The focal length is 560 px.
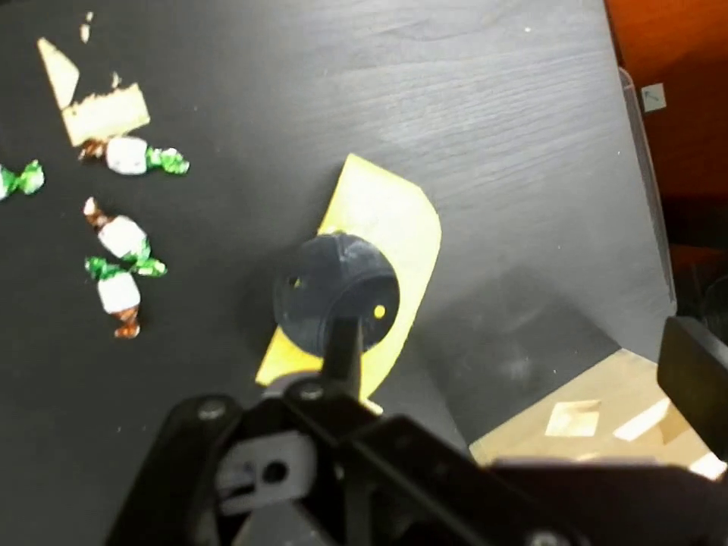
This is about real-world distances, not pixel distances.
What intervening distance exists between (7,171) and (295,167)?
0.174 m

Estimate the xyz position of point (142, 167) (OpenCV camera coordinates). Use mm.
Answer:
(-138, -66, 361)

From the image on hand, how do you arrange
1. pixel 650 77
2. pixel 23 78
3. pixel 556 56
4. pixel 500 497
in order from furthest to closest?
pixel 650 77, pixel 556 56, pixel 23 78, pixel 500 497

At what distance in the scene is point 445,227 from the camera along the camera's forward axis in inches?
15.45

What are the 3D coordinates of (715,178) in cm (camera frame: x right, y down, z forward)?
(79.4, -21.4, 120.4)

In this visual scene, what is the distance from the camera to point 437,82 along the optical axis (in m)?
0.381

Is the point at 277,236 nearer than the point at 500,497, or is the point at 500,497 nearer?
the point at 500,497

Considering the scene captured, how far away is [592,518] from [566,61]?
0.374 meters

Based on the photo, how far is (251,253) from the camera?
0.383 m

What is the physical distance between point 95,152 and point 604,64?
0.347 metres

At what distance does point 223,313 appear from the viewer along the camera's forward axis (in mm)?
385

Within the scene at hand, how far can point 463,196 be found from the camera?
0.391 metres

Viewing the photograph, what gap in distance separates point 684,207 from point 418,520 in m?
1.002

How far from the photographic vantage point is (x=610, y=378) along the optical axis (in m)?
0.383

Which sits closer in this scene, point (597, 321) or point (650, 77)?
point (597, 321)

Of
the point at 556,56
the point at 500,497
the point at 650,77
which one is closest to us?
the point at 500,497

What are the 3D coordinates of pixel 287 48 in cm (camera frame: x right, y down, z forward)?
(-5.0, -14.8, 37.1)

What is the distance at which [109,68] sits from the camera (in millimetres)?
365

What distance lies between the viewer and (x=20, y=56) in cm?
36.0

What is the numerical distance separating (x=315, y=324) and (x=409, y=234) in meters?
0.085

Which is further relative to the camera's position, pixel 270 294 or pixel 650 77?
pixel 650 77

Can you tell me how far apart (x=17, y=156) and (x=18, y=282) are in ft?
0.260

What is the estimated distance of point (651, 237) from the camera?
1.331 feet
